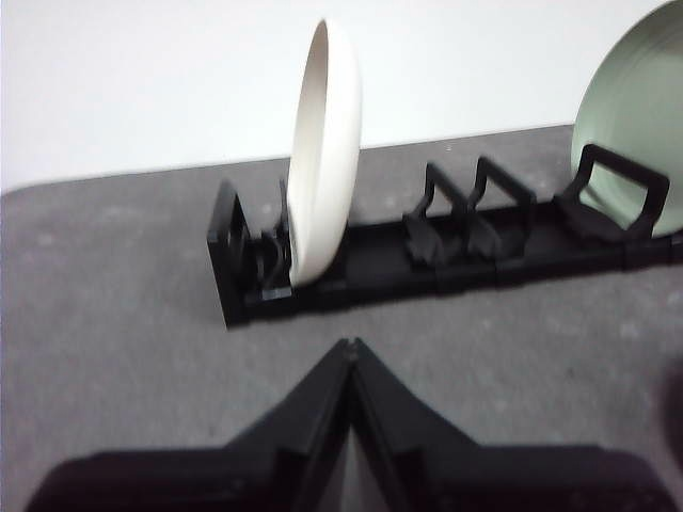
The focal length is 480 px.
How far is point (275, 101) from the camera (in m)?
0.69
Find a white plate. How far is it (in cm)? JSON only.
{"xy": [321, 180], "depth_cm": 28.7}
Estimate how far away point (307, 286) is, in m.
0.37
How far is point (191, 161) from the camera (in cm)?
71.7
